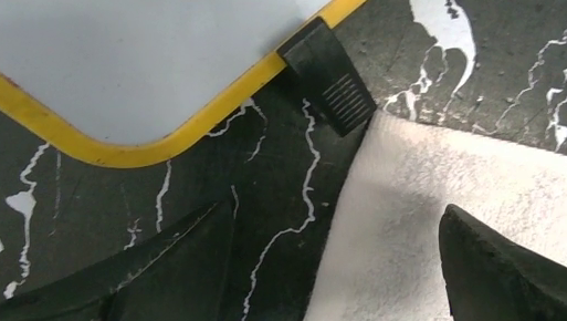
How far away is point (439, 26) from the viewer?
0.476ft

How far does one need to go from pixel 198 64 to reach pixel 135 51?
0.014 metres

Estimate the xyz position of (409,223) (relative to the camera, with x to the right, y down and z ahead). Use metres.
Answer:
(0.042, 0.021, 0.154)

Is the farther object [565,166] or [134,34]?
[565,166]

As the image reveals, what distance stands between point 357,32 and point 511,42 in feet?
0.164

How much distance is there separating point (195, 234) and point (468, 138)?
0.090 metres

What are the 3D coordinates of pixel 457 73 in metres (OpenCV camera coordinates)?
(0.055, -0.028, 0.147)

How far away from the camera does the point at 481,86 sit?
14.7cm

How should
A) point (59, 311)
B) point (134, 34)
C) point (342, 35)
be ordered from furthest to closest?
1. point (342, 35)
2. point (134, 34)
3. point (59, 311)

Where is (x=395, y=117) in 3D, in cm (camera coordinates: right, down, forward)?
(3.6, -1.4, 14.9)

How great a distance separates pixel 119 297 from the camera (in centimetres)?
8.3

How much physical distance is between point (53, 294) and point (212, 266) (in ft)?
0.162

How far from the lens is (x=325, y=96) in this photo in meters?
0.114

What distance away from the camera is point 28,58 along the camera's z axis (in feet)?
0.328

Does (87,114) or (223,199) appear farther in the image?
(223,199)

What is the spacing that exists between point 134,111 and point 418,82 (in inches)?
3.34

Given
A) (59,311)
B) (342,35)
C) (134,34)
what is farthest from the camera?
(342,35)

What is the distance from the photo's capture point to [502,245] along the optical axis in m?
0.105

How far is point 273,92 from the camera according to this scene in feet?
0.489

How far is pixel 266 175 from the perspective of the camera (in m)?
0.153

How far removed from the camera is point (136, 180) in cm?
15.4

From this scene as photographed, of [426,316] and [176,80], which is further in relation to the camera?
[426,316]

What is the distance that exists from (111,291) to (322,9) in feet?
0.252
